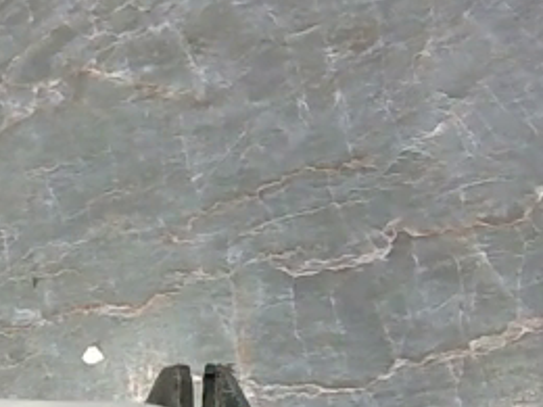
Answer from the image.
From the lens, pixel (239, 97) is about 28.5cm away.
Pixel (239, 97) lies at a distance from pixel (157, 232) of about 5.4cm.
The camera depth at pixel (157, 232) is 28.1cm.
The z-distance from the camera to pixel (322, 316) is 26.4cm.
Taking depth into account, pixel (115, 337) and pixel (420, 65) are 13.6cm apart.
Pixel (115, 337) has a depth from the camera of 27.6cm.
